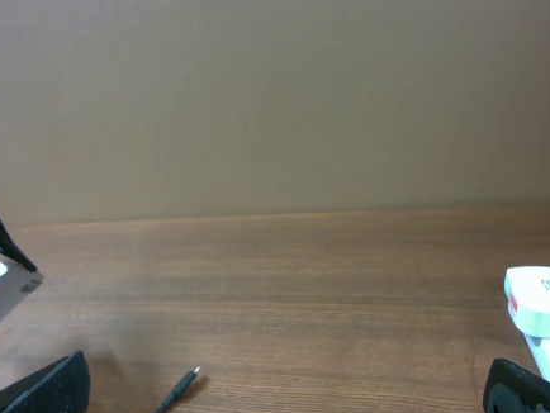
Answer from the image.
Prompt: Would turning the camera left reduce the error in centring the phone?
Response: Yes.

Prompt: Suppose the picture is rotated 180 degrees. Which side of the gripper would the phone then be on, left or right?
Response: Right.

